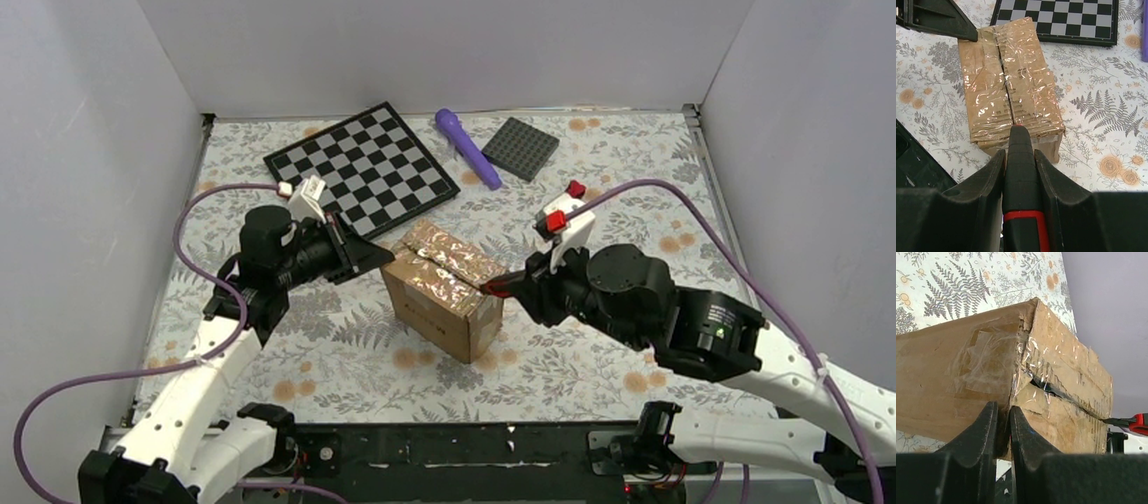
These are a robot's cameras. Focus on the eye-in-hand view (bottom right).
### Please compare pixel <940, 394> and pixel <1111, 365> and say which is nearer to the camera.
Pixel <940, 394>.

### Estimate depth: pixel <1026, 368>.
155 millimeters.

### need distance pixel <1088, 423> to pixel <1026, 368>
112 millimeters.

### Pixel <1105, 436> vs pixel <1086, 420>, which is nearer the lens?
Pixel <1086, 420>.

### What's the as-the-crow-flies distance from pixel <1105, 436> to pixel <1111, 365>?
567 millimeters.

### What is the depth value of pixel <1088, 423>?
237 millimeters.

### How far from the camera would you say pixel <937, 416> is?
167 millimeters.

